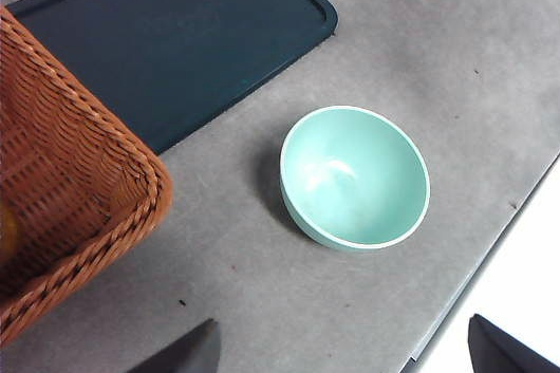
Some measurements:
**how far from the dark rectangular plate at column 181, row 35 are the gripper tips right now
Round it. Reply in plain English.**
The dark rectangular plate is 38 centimeters away.

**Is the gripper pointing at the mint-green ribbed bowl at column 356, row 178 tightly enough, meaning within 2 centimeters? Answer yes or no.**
no

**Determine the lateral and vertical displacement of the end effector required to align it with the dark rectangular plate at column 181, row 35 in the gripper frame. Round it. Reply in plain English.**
Shift 14 centimeters left and 7 centimeters up.

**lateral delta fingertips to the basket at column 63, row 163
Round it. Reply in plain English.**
Looks like 20 centimeters left.

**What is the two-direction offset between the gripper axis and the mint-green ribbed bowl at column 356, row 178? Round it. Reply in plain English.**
Shift 1 centimeter right and 5 centimeters down.

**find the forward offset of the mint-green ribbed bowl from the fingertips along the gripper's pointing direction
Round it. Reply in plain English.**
30 centimeters more.

